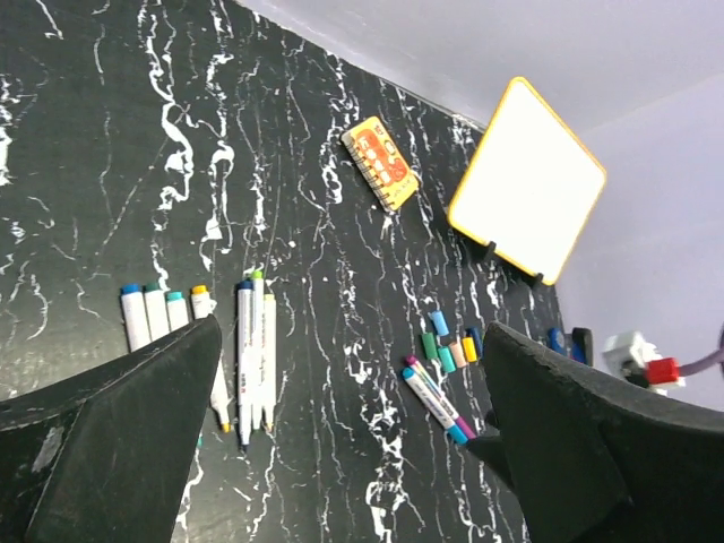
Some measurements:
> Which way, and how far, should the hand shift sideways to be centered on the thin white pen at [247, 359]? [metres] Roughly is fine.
Roughly 0.08 metres left.
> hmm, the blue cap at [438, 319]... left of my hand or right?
Pretty sure it's right.
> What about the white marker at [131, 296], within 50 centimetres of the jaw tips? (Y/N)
Y.
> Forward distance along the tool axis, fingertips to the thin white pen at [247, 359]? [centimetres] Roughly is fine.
Around 9 centimetres to go.
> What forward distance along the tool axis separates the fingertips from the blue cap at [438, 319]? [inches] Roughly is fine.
9 inches along the approach axis.
